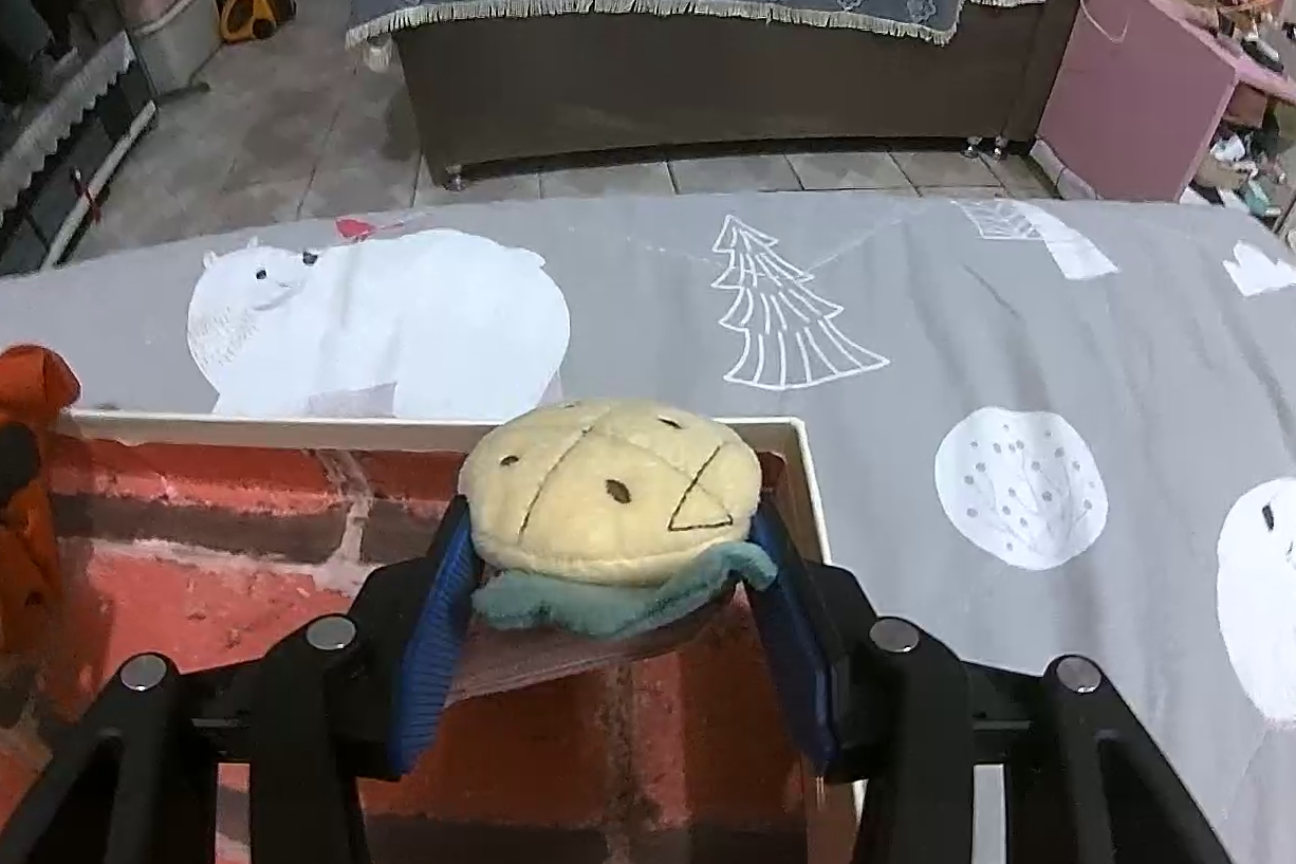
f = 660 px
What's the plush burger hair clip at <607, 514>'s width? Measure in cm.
5.0 cm
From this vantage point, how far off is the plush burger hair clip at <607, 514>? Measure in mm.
104 mm
